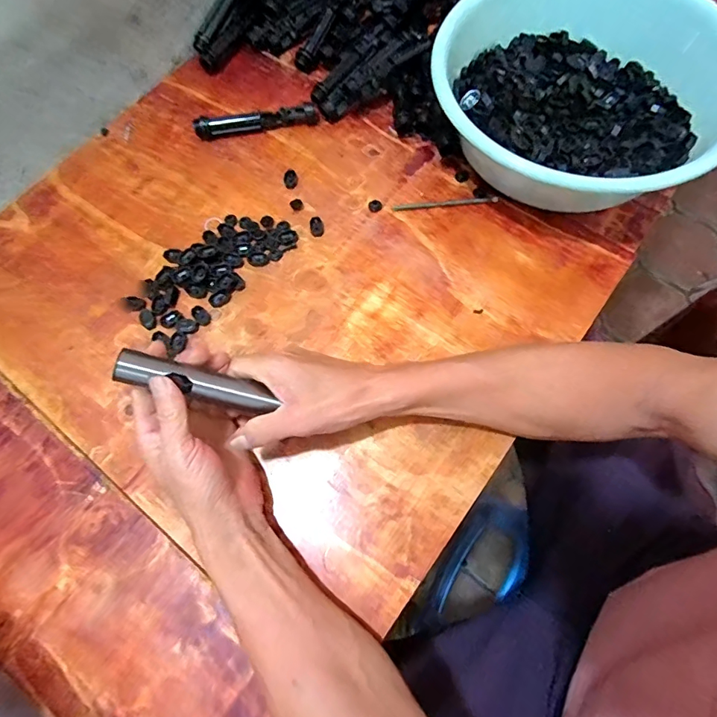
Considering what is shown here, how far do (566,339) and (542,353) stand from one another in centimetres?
9.9

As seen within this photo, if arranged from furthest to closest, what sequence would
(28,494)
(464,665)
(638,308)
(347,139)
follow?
(638,308), (347,139), (464,665), (28,494)

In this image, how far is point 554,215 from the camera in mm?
480

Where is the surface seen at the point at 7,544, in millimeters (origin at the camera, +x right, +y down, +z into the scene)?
(-306, 162, 385)

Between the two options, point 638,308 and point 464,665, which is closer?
point 464,665

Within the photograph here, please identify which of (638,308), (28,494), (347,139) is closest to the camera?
(28,494)

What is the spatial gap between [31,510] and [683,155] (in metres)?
0.71

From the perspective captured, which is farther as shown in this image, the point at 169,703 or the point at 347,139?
the point at 347,139

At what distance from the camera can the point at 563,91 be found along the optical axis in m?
0.52

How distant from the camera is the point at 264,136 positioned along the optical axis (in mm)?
534

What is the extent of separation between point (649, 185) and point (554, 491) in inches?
13.21

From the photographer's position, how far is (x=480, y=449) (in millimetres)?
399

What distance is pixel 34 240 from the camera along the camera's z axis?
1.629 feet

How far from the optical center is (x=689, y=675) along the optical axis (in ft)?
0.89

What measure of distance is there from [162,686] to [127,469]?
0.18m

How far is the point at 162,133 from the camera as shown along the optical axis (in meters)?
0.55

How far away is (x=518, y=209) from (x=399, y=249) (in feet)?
0.46

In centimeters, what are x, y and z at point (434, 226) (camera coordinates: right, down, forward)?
(8.2, -14.4, 48.2)

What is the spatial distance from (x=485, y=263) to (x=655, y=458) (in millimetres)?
284

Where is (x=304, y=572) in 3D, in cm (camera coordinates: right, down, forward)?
(-4.3, 17.0, 35.3)

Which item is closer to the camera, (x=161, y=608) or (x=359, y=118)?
(x=161, y=608)

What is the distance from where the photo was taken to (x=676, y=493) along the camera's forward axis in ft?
1.54

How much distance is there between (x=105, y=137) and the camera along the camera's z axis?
546 millimetres
